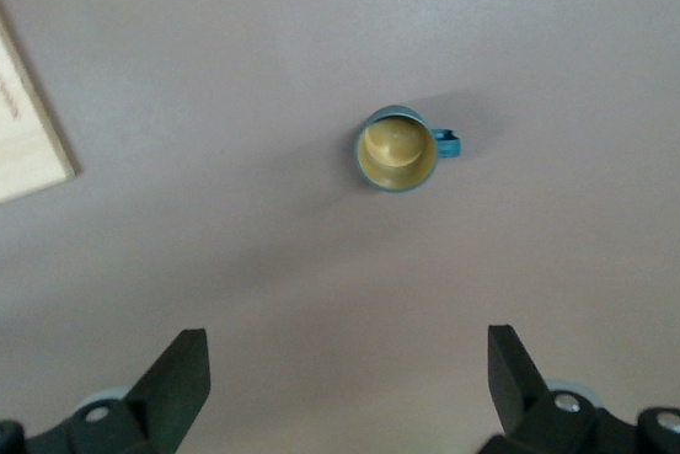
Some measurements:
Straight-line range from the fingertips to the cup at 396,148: 413 mm.
